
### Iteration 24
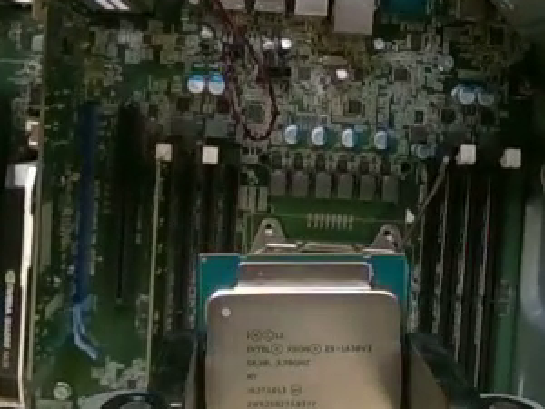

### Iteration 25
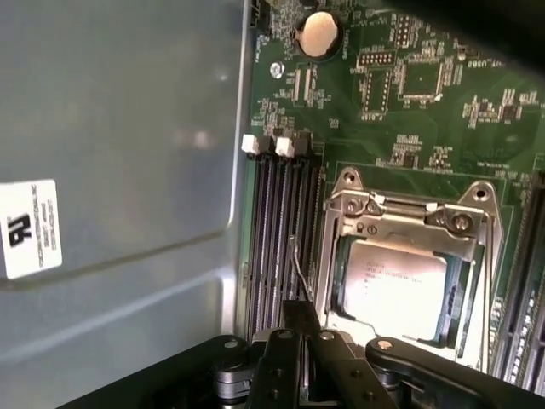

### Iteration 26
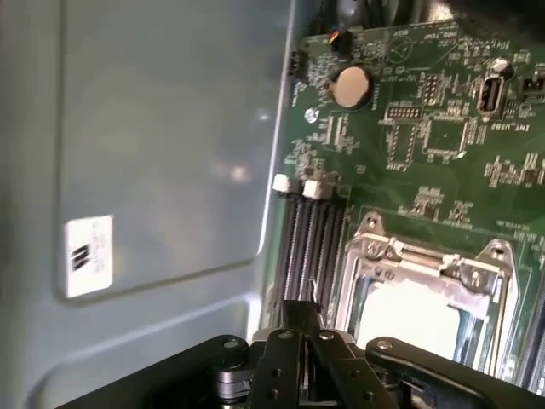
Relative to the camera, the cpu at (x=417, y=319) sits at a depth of 15.3 centimetres.
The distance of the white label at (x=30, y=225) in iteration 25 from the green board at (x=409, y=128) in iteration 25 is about 14.9 centimetres.
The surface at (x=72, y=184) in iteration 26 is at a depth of 11.9 centimetres.
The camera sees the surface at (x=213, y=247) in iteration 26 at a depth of 17.9 centimetres.
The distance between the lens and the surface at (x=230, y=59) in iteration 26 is 16.3 centimetres.
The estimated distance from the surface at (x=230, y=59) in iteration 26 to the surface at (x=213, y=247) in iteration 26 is 9.5 centimetres.
